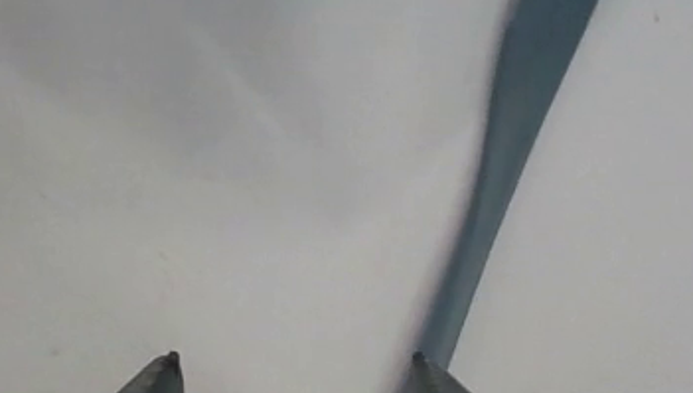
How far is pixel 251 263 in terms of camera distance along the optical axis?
18.6 centimetres

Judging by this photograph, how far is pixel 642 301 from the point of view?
0.189m

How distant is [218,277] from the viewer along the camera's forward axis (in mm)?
187

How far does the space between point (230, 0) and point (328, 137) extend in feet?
0.107

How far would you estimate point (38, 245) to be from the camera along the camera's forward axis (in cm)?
18.4

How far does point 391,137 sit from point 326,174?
0.61 inches

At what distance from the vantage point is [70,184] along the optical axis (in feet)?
0.585

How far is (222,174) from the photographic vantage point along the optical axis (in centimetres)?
17.8

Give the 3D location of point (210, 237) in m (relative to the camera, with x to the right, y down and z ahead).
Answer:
(-0.030, 0.009, 0.183)

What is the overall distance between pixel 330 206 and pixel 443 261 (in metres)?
0.027

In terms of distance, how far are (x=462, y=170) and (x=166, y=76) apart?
63 mm

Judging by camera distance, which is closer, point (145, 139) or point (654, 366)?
point (145, 139)

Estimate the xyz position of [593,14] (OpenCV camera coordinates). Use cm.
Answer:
(4.6, -3.3, 16.5)

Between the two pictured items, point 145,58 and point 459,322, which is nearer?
point 145,58

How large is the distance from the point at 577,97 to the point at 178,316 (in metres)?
0.097

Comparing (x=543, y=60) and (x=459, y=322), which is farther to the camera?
(x=459, y=322)

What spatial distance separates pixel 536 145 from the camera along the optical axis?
17.5 cm

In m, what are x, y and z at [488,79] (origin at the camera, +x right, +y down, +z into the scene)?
(0.027, -0.022, 0.170)

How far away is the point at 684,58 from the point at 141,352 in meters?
0.131

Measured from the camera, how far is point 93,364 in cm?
19.6

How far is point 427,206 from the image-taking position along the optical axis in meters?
0.180
